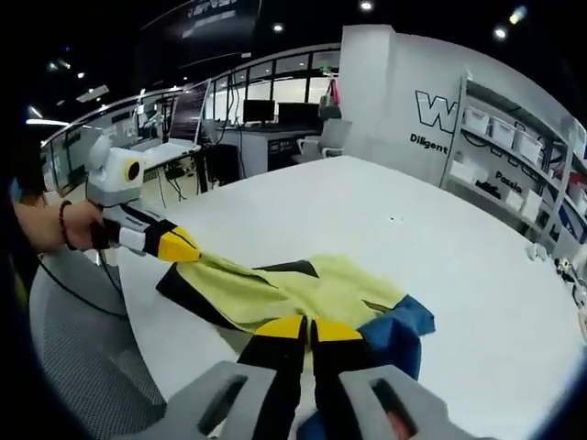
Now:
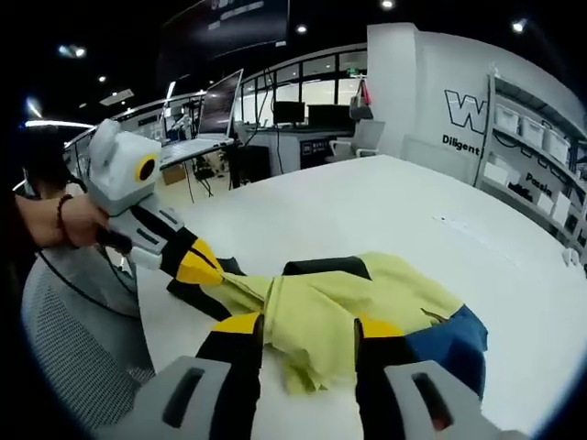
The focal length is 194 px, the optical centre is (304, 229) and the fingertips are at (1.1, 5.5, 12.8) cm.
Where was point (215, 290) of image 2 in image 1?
[190, 271]
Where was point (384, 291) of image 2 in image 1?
[331, 287]
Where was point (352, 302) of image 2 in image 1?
[303, 297]
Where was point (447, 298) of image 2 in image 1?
[391, 291]
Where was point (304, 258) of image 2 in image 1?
[262, 263]
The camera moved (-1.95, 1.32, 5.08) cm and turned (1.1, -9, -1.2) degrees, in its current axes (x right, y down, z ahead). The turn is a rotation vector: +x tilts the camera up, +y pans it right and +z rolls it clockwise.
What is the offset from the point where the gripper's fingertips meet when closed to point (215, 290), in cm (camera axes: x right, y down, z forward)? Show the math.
Match in image 1: (190, 271)
Lens distortion: too large to triangulate
Depth by eye ≈ 18.4 cm
Right of the camera ≈ -9.6 cm
Down from the camera ≈ 6.5 cm
From the fingertips = (right, down, depth) - fingertips = (-9.6, 6.5, 18.4) - (1.1, 5.5, 12.8) = (-10.7, 1.0, 5.6) cm
Would closing now pinch that exact spot? no
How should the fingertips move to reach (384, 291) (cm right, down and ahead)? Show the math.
Match in image 1: (331, 287)
Lens distortion: too large to triangulate
Depth by eye ≈ 20.2 cm
Right of the camera ≈ 9.2 cm
Down from the camera ≈ 7.1 cm
From the fingertips = (right, down, depth) - fingertips = (9.2, 7.1, 20.2) - (1.1, 5.5, 12.8) = (8.1, 1.6, 7.4) cm
Would closing now pinch that exact spot? no
